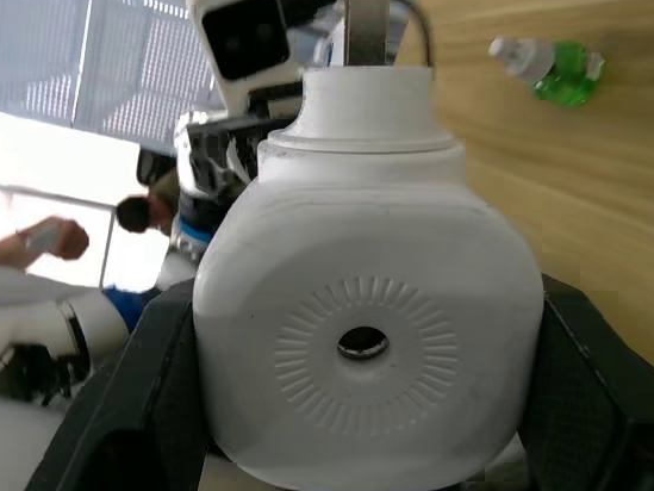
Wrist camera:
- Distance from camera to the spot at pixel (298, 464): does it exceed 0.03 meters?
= yes
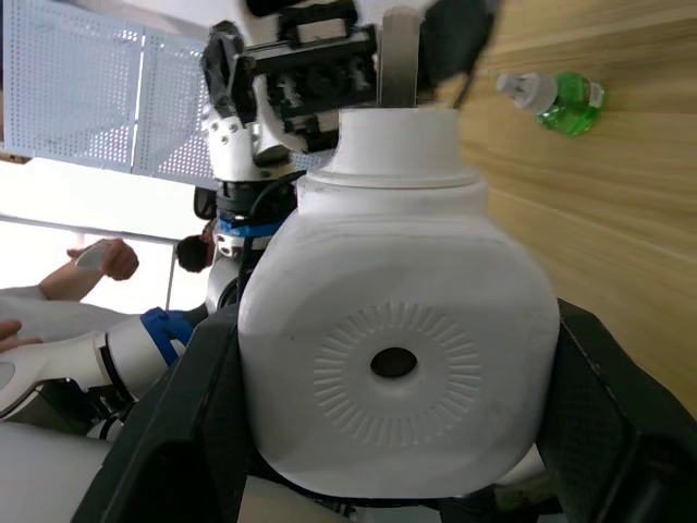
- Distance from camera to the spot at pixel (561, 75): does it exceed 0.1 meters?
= yes
